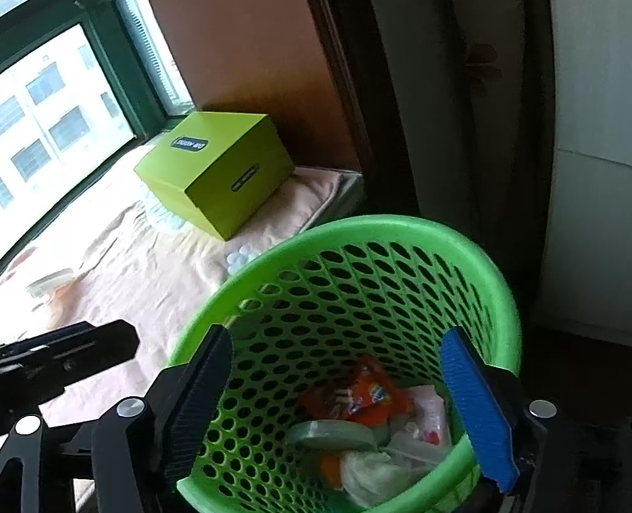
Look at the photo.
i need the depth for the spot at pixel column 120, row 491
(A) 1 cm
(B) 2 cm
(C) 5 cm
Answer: C
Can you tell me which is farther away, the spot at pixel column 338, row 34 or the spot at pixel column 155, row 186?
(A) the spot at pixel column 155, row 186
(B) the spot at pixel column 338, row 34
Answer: A
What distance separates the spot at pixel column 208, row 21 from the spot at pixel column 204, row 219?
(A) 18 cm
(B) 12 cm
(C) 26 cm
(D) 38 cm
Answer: C
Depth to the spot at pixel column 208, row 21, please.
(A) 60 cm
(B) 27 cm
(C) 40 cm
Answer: C
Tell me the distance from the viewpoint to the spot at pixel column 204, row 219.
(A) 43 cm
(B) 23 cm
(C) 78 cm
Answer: A
